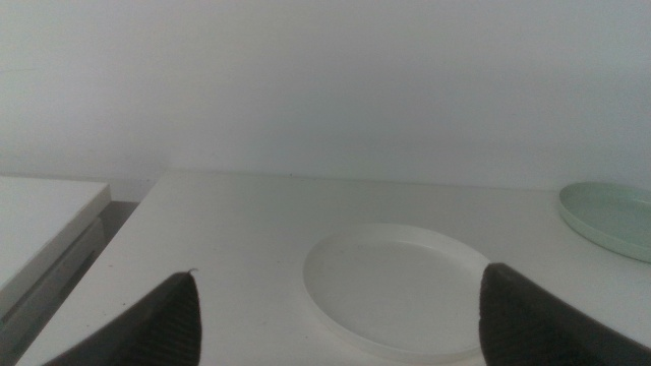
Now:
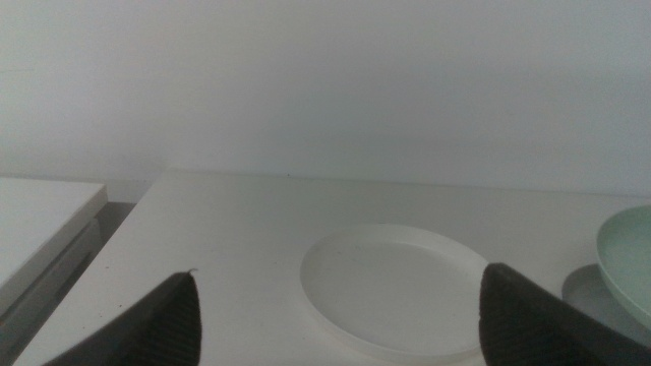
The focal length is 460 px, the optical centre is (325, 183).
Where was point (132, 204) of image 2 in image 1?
[135, 204]
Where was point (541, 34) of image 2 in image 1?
[543, 34]
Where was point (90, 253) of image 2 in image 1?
[93, 252]
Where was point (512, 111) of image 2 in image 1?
[514, 111]
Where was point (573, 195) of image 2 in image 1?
[574, 195]
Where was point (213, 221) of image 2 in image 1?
[215, 220]
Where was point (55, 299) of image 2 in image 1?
[59, 297]
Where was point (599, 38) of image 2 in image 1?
[601, 38]
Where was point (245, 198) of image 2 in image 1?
[248, 197]
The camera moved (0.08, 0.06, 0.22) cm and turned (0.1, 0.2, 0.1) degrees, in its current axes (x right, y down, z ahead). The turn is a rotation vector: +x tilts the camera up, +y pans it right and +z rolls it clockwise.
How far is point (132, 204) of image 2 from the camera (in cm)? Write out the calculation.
In image 1: (135, 204)
Lens distortion: small
Corrected for the turn = (135, 204) rotated by (-0.1, -0.2, -0.1) degrees = (133, 205)
Disparity in x = 133 - 132 = 1 px, too small to triangulate
Depth by eye ≈ 67.4 cm
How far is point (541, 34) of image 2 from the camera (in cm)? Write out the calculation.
In image 1: (543, 34)
Lens distortion: small
Corrected for the turn = (543, 34) rotated by (-0.1, -0.2, -0.1) degrees = (541, 35)
Disparity in y = 35 - 34 = 1 px, too small to triangulate
Depth by eye ≈ 57.2 cm
